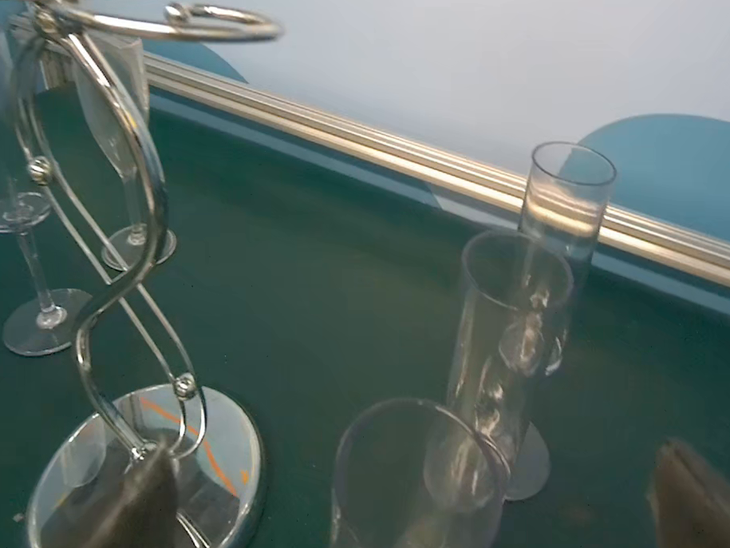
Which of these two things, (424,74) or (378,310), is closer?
(378,310)

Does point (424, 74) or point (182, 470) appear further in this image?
point (424, 74)

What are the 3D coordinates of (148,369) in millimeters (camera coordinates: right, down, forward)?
(-175, 67, 476)

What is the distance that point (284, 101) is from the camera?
0.664 m

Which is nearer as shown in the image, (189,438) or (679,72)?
(189,438)

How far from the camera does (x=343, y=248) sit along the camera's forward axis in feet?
1.960

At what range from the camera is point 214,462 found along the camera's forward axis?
402mm

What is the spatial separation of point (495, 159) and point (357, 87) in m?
0.188

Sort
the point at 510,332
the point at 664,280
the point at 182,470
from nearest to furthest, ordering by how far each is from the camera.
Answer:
the point at 510,332, the point at 182,470, the point at 664,280

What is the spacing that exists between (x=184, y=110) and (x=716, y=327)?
2.360ft

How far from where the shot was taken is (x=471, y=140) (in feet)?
1.988

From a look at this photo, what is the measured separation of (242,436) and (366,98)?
0.392 metres

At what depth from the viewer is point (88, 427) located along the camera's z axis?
1.359 feet

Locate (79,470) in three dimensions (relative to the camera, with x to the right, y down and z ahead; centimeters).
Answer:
(-18.4, 11.4, 39.6)

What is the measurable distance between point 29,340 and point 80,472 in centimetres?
15.2

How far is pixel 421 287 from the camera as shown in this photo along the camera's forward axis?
0.562m

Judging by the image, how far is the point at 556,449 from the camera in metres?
0.445

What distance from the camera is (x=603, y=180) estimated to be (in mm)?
287

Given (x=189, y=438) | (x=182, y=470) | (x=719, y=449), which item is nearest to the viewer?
(x=182, y=470)

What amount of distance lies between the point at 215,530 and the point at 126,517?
0.317 meters

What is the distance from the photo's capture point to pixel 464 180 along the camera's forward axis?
23.36 inches

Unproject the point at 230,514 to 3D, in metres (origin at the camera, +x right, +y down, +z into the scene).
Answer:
(-0.082, 0.136, 0.380)

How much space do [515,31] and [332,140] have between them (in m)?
0.245
